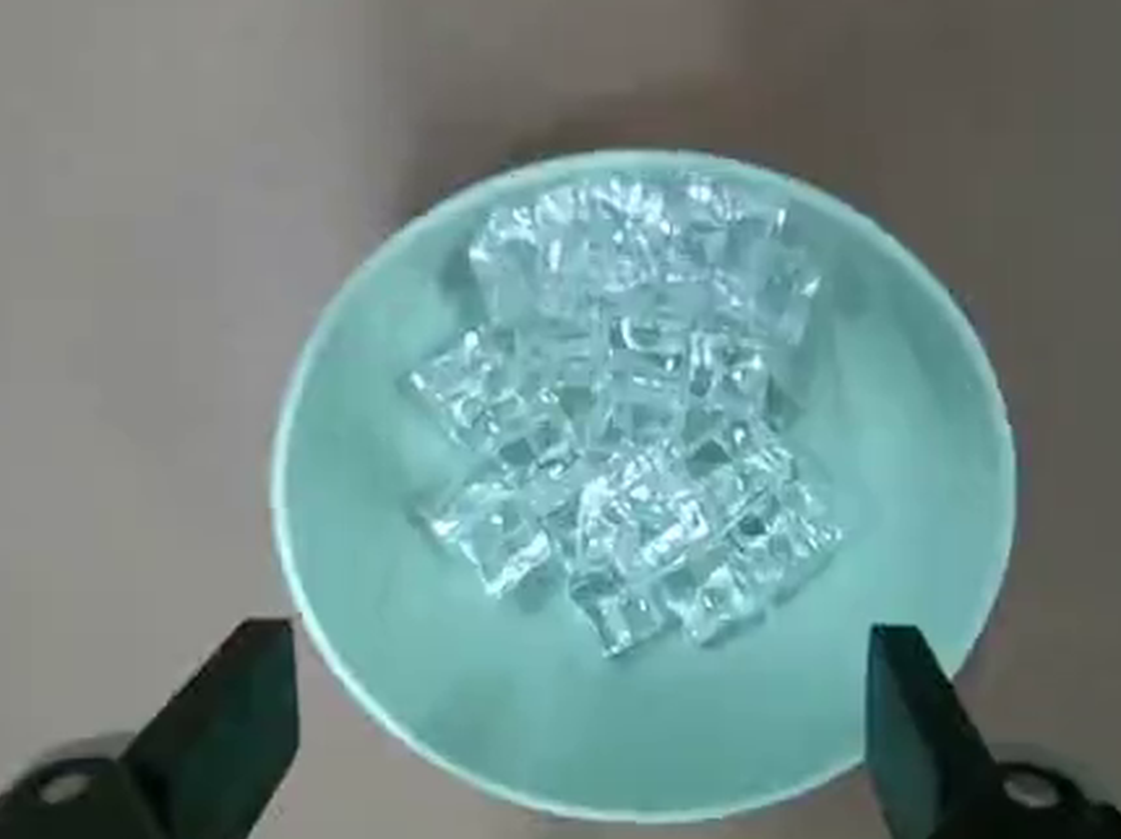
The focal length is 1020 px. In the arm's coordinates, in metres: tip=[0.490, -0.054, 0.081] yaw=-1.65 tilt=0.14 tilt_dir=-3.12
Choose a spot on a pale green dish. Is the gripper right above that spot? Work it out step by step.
Pale green dish: at (950, 511)
Where the gripper would land: (603, 466)
Offset right in the picture: about 0.068 m
Offset up in the picture: about 0.001 m
Picture right, in the arm's axes = (cos(yaw), sin(yaw)) = (cos(-1.65), sin(-1.65)) = (-0.079, -0.997)
Picture up, in the arm's axes = (-sin(yaw), cos(yaw)) = (0.997, -0.079)
Move = offset right * picture right + offset up * picture up = 0.068 * (-0.079, -0.997) + 0.001 * (0.997, -0.079) = (-0.004, -0.068) m
Target = tip + move = (0.490, -0.054) + (-0.004, -0.068) = (0.486, -0.122) m
Distance to move = sqrt((-0.004)^2 + (-0.068)^2) = 0.068 m
Lined up (within 0.02 m)? 0.068 >= 0.02, so no
